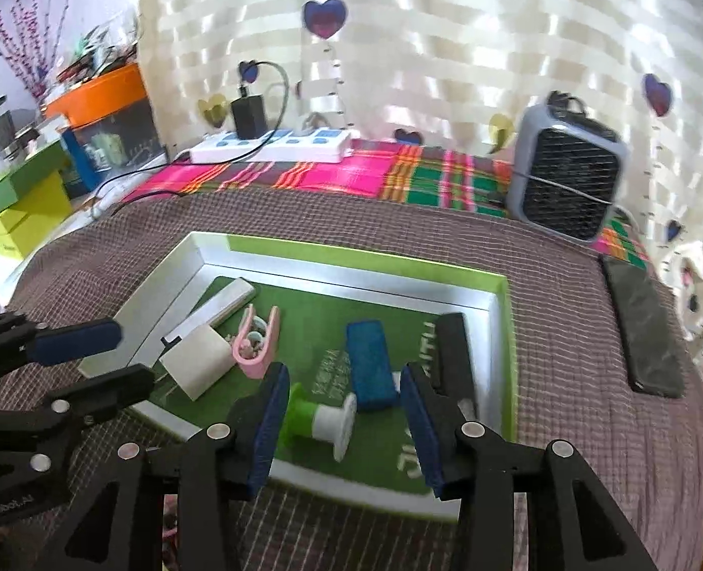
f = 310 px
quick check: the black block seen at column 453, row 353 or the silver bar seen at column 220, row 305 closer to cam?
the black block
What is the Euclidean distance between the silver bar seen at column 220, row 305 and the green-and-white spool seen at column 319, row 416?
around 11.4 centimetres
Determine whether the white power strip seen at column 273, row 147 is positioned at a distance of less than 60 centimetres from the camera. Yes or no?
yes
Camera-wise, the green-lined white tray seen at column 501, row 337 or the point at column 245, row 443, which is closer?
the point at column 245, row 443
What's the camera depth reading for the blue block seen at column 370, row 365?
around 16.3 centimetres
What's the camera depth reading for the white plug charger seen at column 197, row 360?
around 15.9 centimetres
